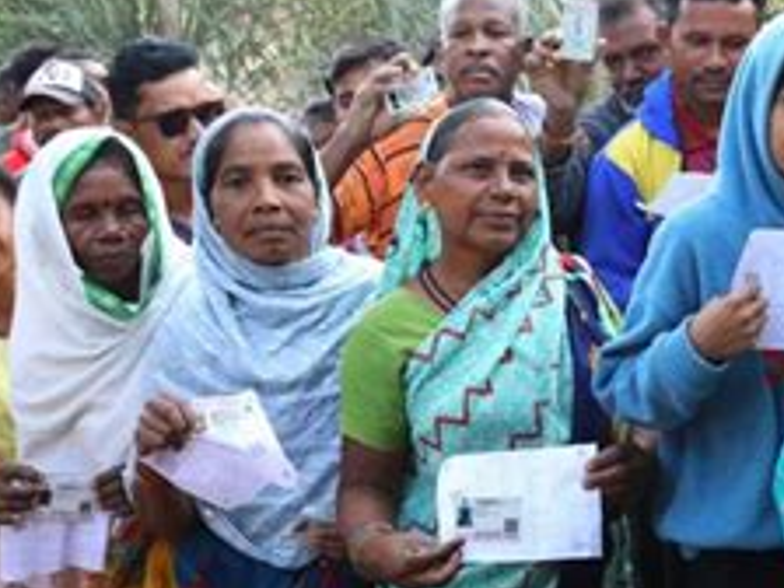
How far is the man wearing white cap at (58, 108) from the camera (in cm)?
469.1
